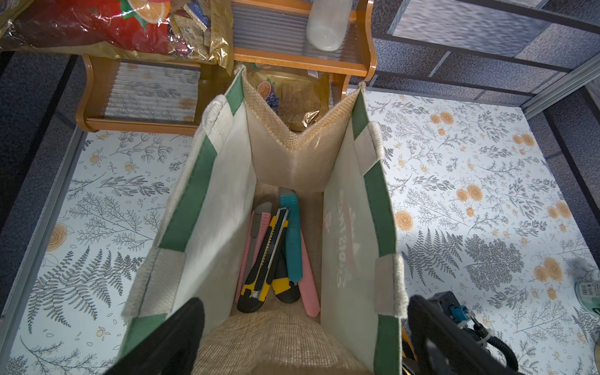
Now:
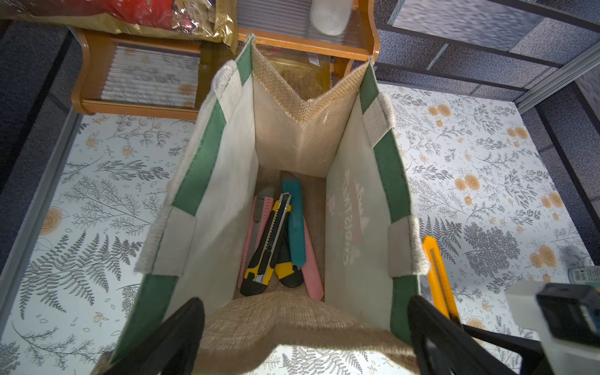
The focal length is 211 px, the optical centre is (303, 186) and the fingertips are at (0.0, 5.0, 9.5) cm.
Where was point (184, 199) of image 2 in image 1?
[172, 238]
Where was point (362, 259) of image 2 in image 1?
[353, 284]
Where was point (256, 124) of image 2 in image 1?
[252, 144]
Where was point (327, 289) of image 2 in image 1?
[322, 306]
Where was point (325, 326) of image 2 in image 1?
[309, 363]
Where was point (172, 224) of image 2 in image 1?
[159, 265]
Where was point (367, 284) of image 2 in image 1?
[357, 313]
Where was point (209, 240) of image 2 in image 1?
[201, 269]
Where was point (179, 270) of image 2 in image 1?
[168, 307]
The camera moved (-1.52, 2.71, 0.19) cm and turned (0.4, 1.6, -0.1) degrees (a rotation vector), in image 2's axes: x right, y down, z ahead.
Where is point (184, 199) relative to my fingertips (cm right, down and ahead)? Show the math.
Same point in image 1: (172, 238)
Lens distortion: small
Without the rotation = (172, 238) rotated by (-0.4, -1.6, 0.1) degrees = (163, 240)
Disparity in y = 240 - 199 = 41 px
Pixels from centre = 240 - 186 = 54 px
Depth = (focal length · move down - pixels from centre · move ahead) / disparity = (211 · 2.71 - 54 · 0.19) / 41 = (571.81 - 10.26) / 41 = 561.55 / 41 = 13.7 cm
Right of the camera = (x - centre x) · depth / focal length = (184 - 303) · 13.7 / 211 = -7.7 cm
Down from the camera = (y - centre y) · depth / focal length = (199 - 186) · 13.7 / 211 = 0.8 cm
Offset = (right, down, depth) - fingertips = (-7.7, 0.8, 13.7) - (0.0, 5.0, 9.5) = (-7.7, -4.2, 4.2) cm
Between the fingers? no
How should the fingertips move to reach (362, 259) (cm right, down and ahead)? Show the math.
Same point in image 1: (353, 284)
Lens distortion: small
Without the rotation = (353, 284) rotated by (-0.4, -1.6, 0.1) degrees = (347, 285)
Disparity in y = 285 - 259 = 26 px
Pixels from centre = 285 - 186 = 99 px
Depth = (focal length · move down - pixels from centre · move ahead) / disparity = (211 · 2.71 - 99 · 0.19) / 26 = (571.81 - 18.81) / 26 = 553 / 26 = 21.3 cm
Right of the camera ≈ 6.0 cm
Down from the camera ≈ 6.9 cm
Offset = (right, down, depth) - fingertips = (6.0, 6.9, 21.3) - (0.0, 5.0, 9.5) = (6.0, 1.9, 11.8) cm
Between the fingers? no
